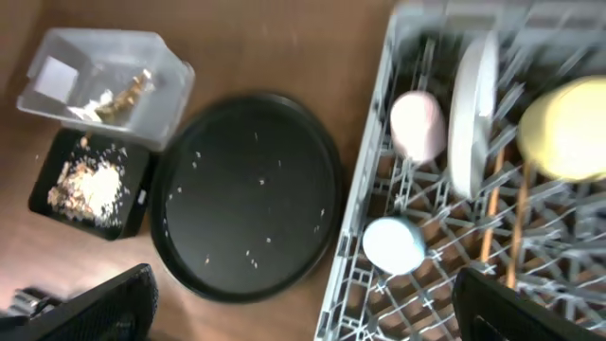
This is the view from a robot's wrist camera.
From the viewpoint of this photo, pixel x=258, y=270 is 19.4 in away.
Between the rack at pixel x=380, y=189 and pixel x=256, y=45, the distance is 15.0 in.
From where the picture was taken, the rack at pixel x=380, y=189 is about 18.0 in away.
